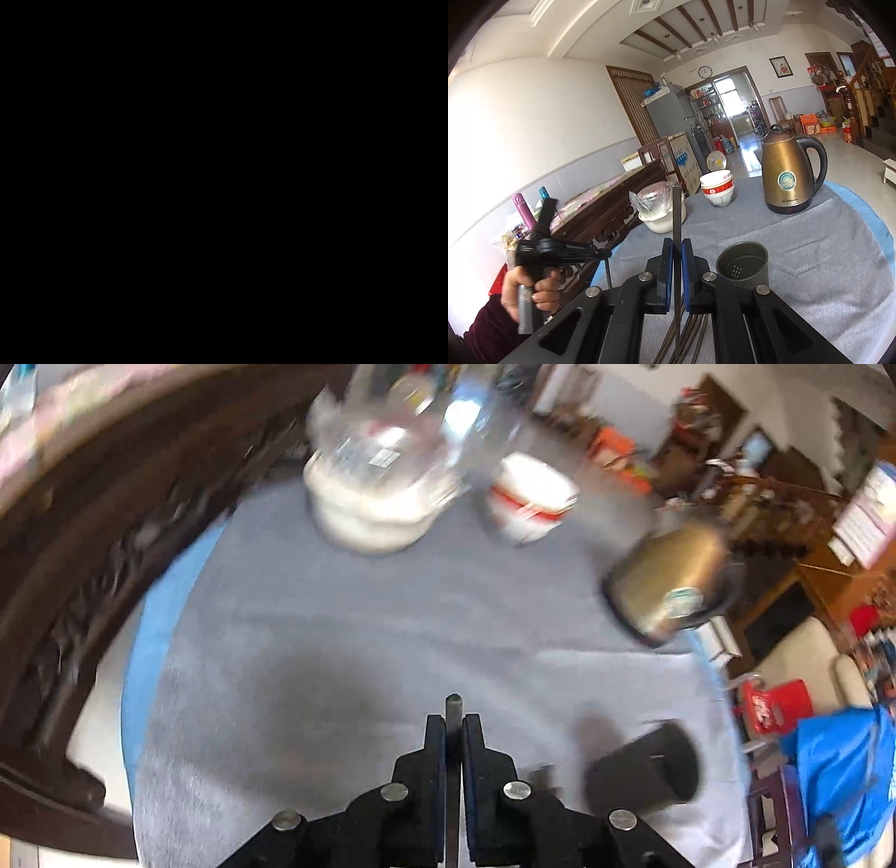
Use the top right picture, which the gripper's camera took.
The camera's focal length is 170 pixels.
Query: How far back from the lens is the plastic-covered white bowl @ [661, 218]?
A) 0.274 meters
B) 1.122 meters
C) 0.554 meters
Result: C)
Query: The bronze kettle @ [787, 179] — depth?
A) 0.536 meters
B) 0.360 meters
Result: B)
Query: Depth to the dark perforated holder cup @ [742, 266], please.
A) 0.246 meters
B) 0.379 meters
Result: A)
